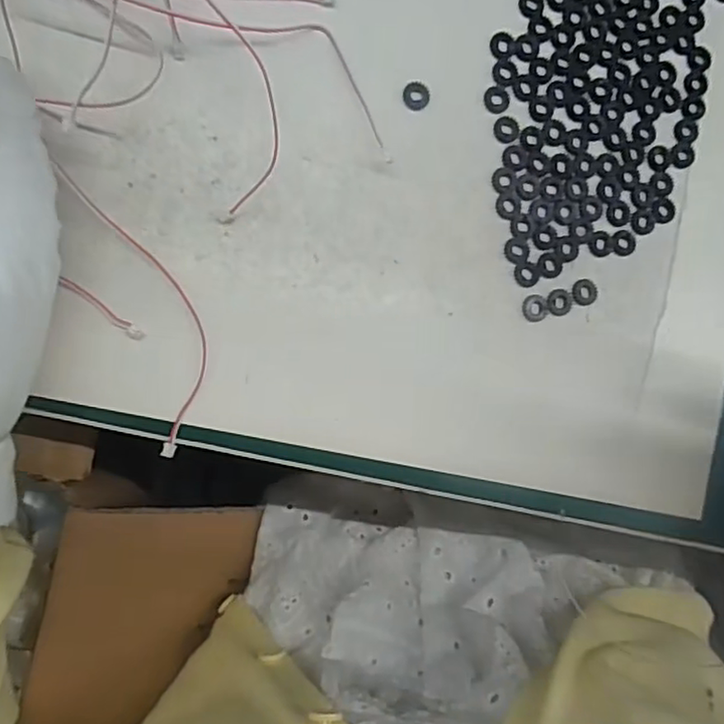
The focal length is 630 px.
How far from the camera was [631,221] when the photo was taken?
263 mm

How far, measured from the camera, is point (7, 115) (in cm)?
18.8

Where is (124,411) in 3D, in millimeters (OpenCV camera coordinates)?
(-85, 18, 227)

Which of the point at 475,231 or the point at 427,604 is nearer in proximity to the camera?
the point at 475,231

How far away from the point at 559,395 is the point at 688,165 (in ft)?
0.371

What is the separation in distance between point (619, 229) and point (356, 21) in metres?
0.134

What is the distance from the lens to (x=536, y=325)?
25.3cm

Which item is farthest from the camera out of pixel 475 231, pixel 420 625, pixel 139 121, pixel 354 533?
pixel 354 533

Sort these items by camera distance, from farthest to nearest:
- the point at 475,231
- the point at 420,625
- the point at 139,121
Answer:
the point at 420,625 > the point at 475,231 > the point at 139,121

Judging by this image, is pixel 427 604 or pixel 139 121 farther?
pixel 427 604

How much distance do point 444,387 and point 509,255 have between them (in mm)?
60

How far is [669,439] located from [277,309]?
0.173 metres

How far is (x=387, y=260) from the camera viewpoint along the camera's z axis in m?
0.245

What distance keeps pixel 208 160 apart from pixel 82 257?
58 mm

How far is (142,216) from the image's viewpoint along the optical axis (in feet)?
0.747

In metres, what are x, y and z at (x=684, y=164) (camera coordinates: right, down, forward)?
(0.136, -0.083, 0.267)

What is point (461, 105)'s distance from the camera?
0.251 m

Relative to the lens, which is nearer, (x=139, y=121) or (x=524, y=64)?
(x=139, y=121)

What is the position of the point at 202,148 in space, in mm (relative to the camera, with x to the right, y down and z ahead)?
(-59, -79, 234)

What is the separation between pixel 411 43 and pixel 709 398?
192mm

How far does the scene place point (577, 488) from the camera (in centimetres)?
25.9

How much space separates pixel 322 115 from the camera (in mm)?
243

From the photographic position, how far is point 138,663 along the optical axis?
32.0cm
